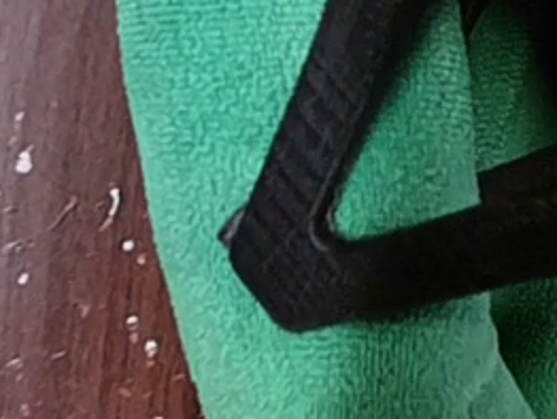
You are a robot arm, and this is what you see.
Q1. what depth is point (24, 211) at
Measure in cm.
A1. Maybe 13.0 cm.

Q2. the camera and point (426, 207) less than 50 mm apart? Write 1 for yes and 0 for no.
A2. 0

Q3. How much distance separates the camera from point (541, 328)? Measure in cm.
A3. Roughly 12.8 cm from the viewpoint.

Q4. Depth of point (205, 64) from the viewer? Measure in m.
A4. 0.095 m.

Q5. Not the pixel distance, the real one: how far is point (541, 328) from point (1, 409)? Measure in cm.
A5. roughly 10.5 cm

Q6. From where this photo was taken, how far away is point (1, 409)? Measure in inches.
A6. About 5.3 in from the camera.

